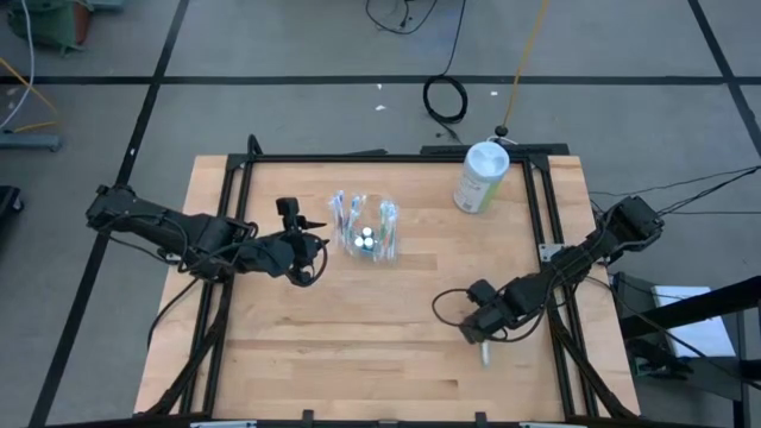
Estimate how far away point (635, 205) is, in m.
0.67
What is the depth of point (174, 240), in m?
0.83
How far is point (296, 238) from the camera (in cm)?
68.3
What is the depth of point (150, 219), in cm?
64.8
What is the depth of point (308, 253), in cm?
68.9
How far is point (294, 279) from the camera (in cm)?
76.8
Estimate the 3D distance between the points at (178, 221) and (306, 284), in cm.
25.9
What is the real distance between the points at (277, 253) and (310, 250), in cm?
8.1
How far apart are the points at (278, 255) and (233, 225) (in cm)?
10.6
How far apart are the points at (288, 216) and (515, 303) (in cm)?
47.7
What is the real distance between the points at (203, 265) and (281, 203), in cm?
30.0
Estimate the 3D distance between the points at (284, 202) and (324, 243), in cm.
13.1
